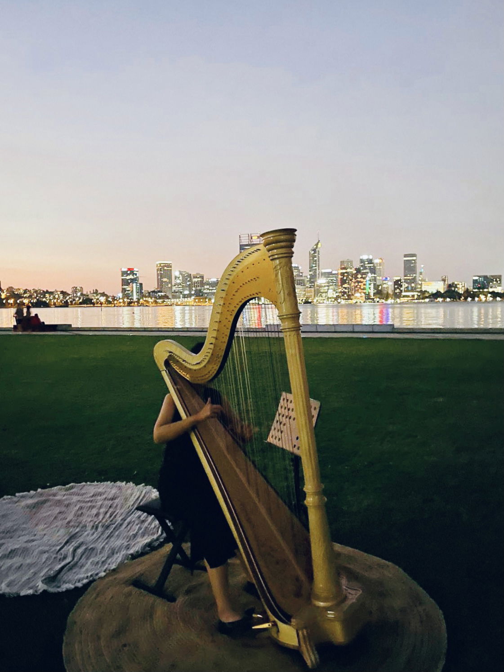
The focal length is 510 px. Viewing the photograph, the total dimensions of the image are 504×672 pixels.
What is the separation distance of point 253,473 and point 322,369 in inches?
286

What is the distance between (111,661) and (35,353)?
518 inches

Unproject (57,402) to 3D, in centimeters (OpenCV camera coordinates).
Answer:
(-296, 101, 772)

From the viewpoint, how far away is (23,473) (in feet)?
15.4

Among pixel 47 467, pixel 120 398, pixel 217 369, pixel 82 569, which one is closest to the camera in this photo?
pixel 217 369

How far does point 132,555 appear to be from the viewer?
10.8ft

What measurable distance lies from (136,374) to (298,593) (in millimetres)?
8311

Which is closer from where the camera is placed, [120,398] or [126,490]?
[126,490]

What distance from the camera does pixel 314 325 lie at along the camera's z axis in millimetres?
19312

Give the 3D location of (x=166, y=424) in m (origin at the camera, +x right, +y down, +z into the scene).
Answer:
(-0.46, 0.47, 2.70)

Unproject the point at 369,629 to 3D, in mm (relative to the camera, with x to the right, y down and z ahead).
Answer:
(549, 1376, 2367)

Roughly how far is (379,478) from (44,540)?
8.83 ft

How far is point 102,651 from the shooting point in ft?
7.66

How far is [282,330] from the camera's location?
194 cm

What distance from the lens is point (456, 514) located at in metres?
3.71

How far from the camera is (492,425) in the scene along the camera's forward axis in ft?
19.0

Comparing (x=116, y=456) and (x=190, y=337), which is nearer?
(x=116, y=456)

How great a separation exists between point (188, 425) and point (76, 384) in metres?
7.10

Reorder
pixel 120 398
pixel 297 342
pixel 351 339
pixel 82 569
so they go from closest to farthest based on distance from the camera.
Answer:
pixel 297 342
pixel 82 569
pixel 120 398
pixel 351 339

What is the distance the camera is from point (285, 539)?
93.7 inches

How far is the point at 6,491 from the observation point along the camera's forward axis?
14.2 feet

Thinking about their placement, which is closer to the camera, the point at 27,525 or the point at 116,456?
the point at 27,525

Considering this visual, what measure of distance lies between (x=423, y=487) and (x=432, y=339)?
11456mm
